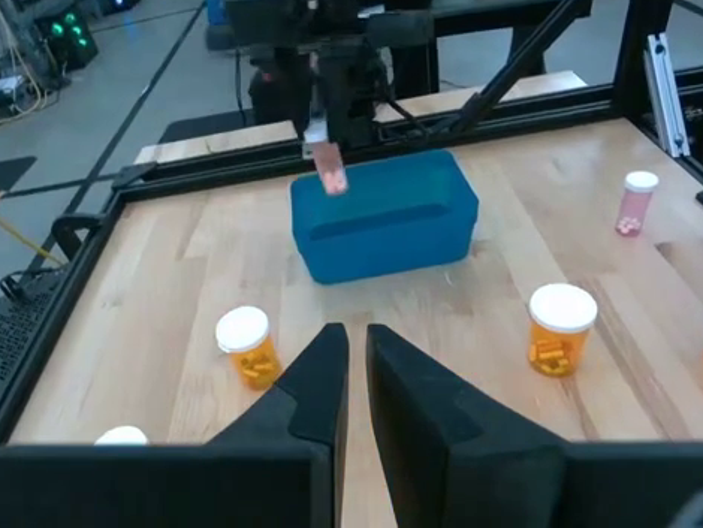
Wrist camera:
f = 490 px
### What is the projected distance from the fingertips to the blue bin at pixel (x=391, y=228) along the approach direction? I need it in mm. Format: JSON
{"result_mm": 354}

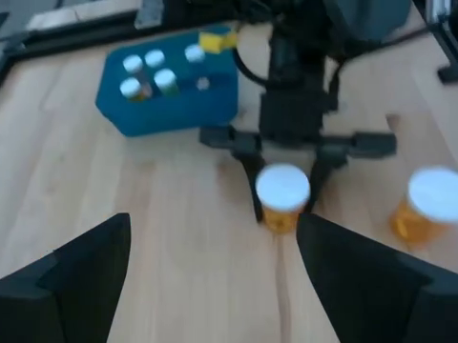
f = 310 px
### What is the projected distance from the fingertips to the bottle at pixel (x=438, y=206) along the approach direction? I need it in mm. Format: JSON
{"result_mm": 113}

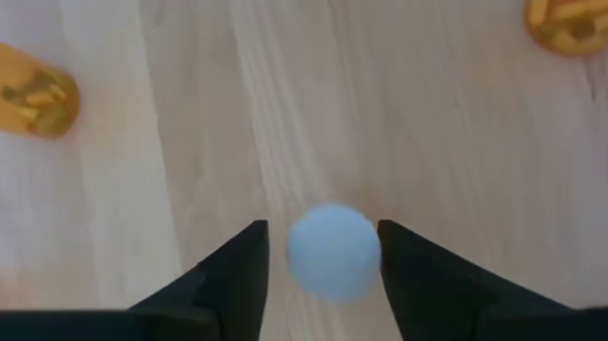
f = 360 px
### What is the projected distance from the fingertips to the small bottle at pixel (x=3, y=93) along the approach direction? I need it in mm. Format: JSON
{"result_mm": 54}

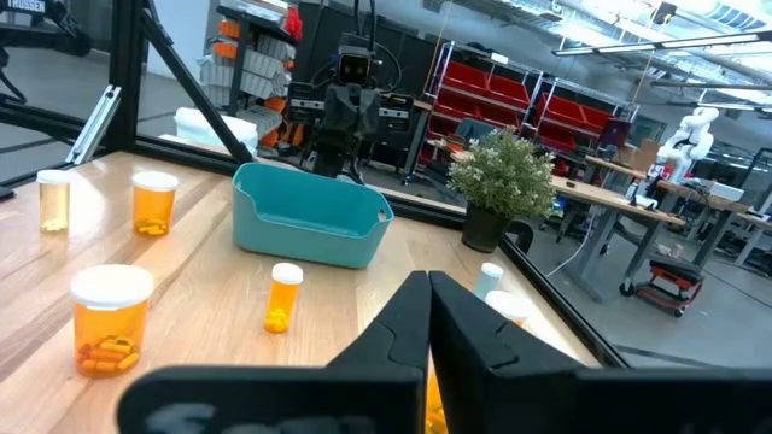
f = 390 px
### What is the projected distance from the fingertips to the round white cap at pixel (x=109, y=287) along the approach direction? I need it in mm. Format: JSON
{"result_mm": 126}

